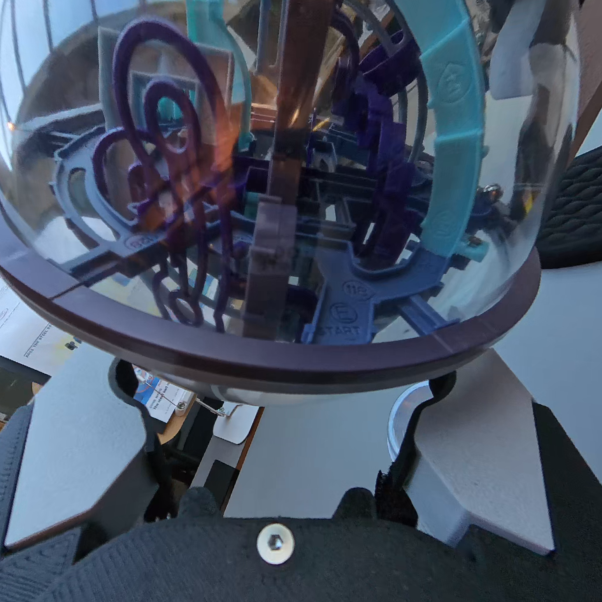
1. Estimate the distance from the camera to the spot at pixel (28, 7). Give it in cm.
Somewhere near 6.4 cm.
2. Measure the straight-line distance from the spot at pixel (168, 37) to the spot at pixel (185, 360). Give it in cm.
Just about 6.3 cm.
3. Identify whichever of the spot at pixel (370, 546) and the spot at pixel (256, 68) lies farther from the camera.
Probably the spot at pixel (256, 68).
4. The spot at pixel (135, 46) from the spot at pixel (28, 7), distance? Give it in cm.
roughly 2.3 cm
